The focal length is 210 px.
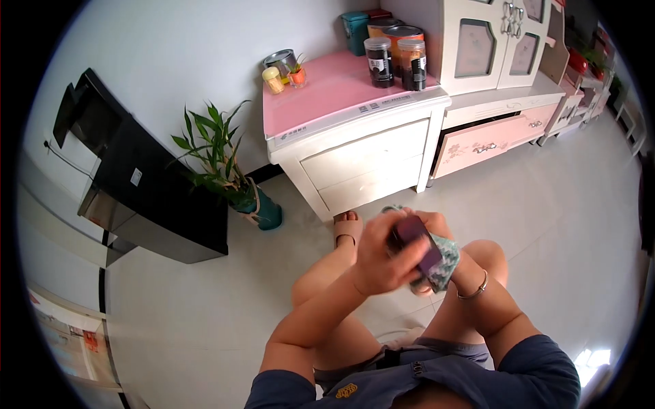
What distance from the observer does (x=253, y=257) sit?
0.914 metres

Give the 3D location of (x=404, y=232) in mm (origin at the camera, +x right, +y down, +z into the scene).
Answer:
(66, 26, 196)

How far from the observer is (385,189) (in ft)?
2.408

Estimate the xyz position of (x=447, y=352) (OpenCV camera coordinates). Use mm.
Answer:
(213, 285, 287)

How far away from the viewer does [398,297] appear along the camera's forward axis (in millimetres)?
650

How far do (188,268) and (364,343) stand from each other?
891 millimetres

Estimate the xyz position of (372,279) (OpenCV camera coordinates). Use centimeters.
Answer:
(4.1, 8.5, 23.0)

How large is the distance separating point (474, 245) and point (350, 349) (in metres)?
0.319

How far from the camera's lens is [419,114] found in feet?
1.449

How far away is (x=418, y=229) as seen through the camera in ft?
0.643

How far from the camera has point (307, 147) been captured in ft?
1.457

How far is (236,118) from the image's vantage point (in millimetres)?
613

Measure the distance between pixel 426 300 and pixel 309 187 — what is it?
1.840 ft

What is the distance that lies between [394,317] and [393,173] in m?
0.506

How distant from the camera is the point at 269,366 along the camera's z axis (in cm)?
21.8

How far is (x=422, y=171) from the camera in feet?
2.233
